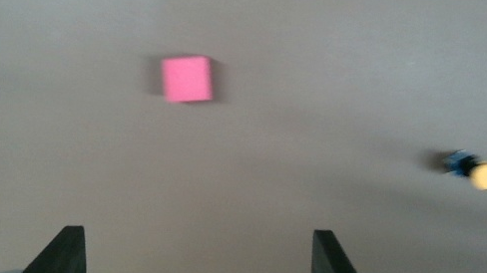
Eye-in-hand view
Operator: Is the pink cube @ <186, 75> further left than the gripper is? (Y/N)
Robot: Y
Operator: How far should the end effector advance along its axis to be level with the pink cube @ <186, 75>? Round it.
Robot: 38 cm
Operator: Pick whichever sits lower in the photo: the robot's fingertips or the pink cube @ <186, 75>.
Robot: the robot's fingertips
